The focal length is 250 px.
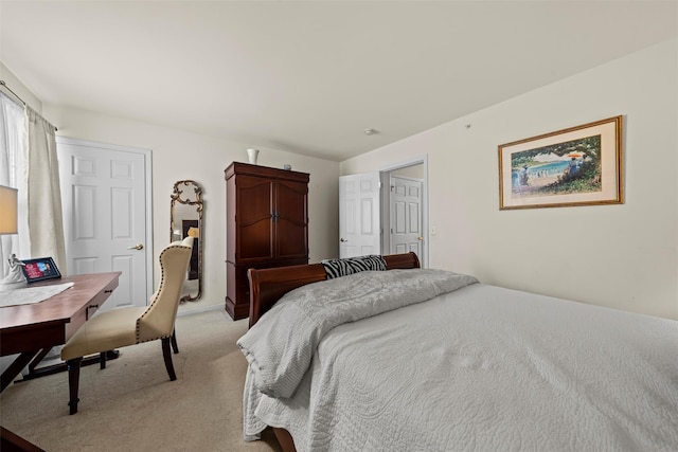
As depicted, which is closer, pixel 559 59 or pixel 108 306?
pixel 559 59

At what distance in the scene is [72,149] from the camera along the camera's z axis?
107 inches

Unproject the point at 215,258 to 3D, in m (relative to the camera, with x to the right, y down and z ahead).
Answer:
(-1.72, 0.46, 3.55)

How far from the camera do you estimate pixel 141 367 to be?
2088mm

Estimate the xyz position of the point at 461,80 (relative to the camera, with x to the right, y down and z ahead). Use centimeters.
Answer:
(107, -127, 223)

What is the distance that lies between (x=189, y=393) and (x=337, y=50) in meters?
2.67

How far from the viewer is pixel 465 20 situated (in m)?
1.58

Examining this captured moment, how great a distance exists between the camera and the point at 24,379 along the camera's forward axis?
190 cm

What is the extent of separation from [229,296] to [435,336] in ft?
10.2

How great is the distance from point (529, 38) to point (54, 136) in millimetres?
4220

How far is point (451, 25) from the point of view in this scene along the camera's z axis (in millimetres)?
1620

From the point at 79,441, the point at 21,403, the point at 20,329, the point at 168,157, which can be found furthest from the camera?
the point at 168,157

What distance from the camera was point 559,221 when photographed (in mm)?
2238

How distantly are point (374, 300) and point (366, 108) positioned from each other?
2170 mm

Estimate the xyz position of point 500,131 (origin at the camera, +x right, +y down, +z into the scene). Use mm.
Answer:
(1661, -969, 2613)

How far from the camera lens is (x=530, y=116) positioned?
7.89 feet

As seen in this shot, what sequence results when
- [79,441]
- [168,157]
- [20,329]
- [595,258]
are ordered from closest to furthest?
[20,329] → [79,441] → [595,258] → [168,157]

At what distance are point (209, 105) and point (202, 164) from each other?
1.05 meters

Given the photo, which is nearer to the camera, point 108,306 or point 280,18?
point 280,18

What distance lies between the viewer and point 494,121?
8.72 ft

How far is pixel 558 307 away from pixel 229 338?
9.20 ft

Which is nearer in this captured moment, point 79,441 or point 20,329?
point 20,329

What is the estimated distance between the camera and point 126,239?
3.00m
